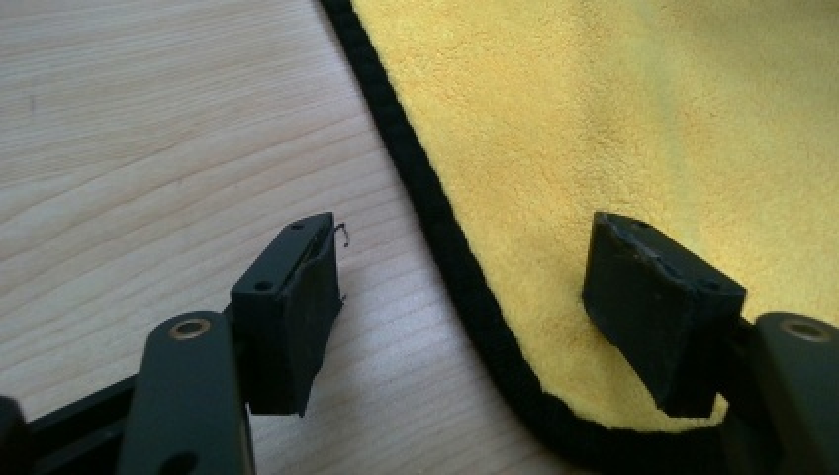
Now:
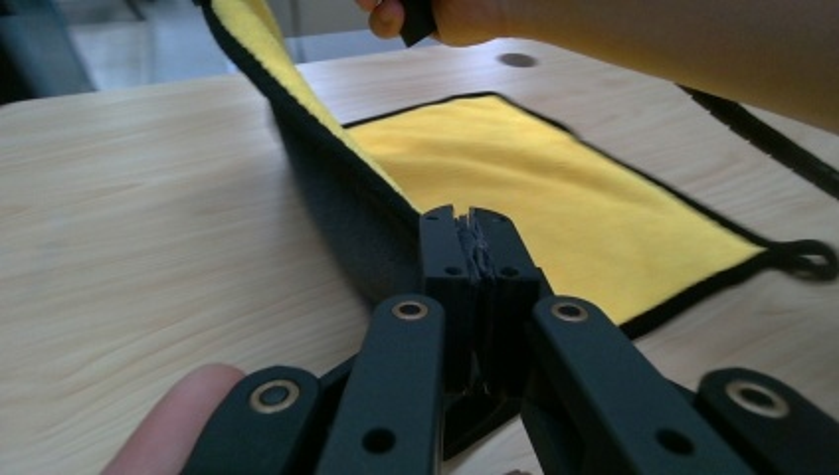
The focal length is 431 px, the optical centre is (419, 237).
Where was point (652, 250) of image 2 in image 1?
out of view
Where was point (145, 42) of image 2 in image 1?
out of view
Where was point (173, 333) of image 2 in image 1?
[150, 174]
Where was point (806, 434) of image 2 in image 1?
on the gripper
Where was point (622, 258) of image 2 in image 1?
out of view
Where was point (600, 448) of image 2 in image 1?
on the gripper
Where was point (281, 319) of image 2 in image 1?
[338, 159]
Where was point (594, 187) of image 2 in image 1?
out of view
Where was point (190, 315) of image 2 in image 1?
[180, 145]
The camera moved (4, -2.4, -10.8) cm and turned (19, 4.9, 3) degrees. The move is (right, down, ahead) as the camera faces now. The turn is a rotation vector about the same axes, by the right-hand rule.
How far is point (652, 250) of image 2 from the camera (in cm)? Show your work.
Same point in image 1: out of view, so can't triangulate
Depth ≈ 28.4 cm
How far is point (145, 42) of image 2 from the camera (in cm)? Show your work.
Same point in image 1: out of view, so can't triangulate
Depth ≈ 224.1 cm
